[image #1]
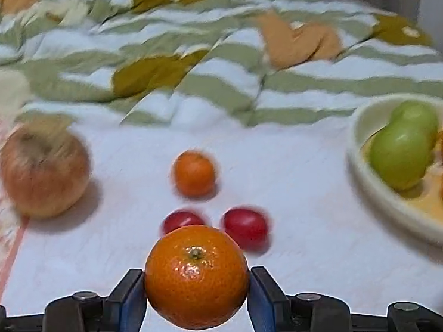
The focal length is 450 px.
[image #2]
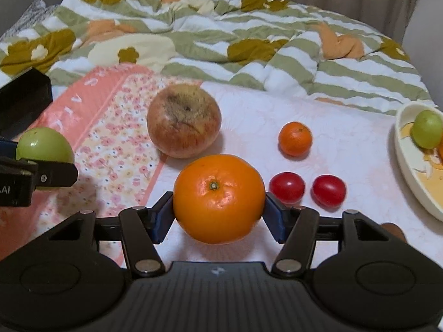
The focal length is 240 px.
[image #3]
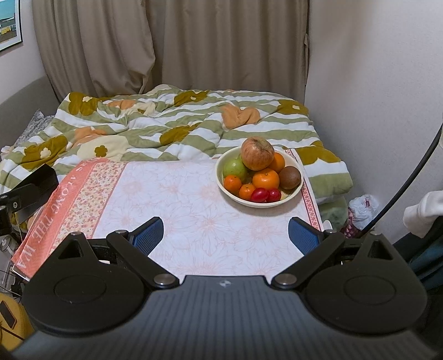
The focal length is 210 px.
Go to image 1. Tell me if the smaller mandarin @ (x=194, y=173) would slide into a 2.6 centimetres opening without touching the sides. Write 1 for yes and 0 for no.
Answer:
0
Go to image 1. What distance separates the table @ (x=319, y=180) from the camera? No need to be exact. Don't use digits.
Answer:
thirty-seven centimetres
